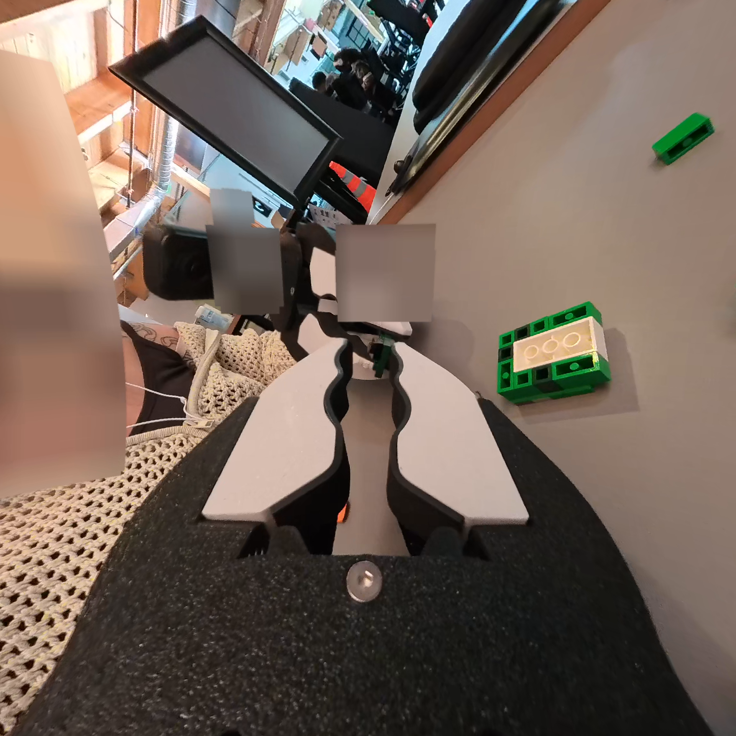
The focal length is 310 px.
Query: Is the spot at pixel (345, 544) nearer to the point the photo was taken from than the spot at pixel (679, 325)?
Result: nope
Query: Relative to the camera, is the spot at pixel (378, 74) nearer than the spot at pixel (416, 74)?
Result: nope
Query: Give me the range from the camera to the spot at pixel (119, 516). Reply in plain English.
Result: From the viewpoint of this photo, the spot at pixel (119, 516) is 222 mm away.
